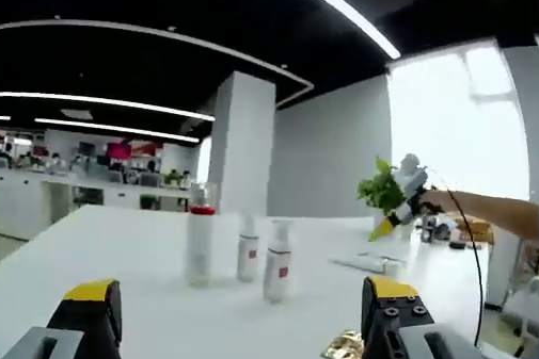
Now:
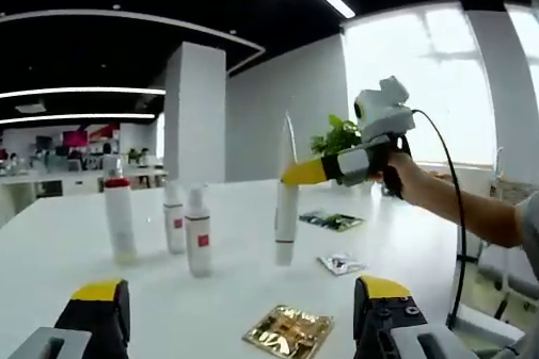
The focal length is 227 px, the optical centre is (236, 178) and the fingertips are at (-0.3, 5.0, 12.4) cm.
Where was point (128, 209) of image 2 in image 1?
[210, 235]
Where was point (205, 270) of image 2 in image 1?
[280, 297]
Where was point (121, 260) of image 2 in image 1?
[193, 281]
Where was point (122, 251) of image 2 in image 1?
[196, 273]
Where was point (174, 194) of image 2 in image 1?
[252, 226]
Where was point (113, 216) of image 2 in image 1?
[194, 240]
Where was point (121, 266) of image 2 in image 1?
[192, 287]
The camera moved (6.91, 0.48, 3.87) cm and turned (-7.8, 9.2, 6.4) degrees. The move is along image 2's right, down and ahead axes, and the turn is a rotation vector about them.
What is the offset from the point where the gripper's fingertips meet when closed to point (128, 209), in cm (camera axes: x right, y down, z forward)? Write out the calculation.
Match in image 1: (210, 235)
Lens distortion: too large to triangulate
Estimated depth ≈ 29.9 cm
Right of the camera ≈ -15.5 cm
Down from the camera ≈ 4.4 cm
From the fingertips = (right, down, depth) - fingertips = (-15.5, 4.4, 29.9) - (-0.3, 5.0, 12.4) = (-15.2, -0.6, 17.5) cm
If I closed now, would that point be between the fingertips? no
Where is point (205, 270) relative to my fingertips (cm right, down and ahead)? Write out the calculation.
Match in image 1: (280, 297)
Lens distortion: too large to triangulate
Estimated depth ≈ 28.0 cm
Right of the camera ≈ -4.1 cm
Down from the camera ≈ 12.0 cm
From the fingertips = (right, down, depth) - fingertips = (-4.1, 12.0, 28.0) - (-0.3, 5.0, 12.4) = (-3.8, 7.0, 15.6) cm
If I closed now, would that point be between the fingertips? no
